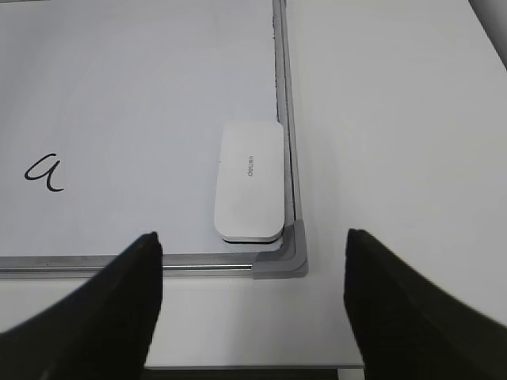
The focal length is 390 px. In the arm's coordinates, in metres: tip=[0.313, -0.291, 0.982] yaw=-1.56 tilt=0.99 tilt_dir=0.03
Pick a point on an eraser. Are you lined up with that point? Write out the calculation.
Eraser: pixel (250, 180)
Going straight down, the gripper lands at: (255, 355)
Error right in the picture: about -0.002 m
Error up in the picture: about 0.138 m
Picture right, in the arm's axes = (cos(yaw), sin(yaw)) = (cos(-1.56), sin(-1.56)) = (0.011, -1.000)
Picture up, in the arm's axes = (-sin(yaw), cos(yaw)) = (1.000, 0.011)
Move = error right * picture right + error up * picture up = -0.002 * (0.011, -1.000) + 0.138 * (1.000, 0.011) = (0.138, 0.004) m
Goal = tip + move = (0.313, -0.291) + (0.138, 0.004) = (0.451, -0.287) m
Distance to move = sqrt(0.138^2 + 0.004^2) = 0.138 m
Lined up (within 0.02 m)? 0.138 >= 0.02, so no
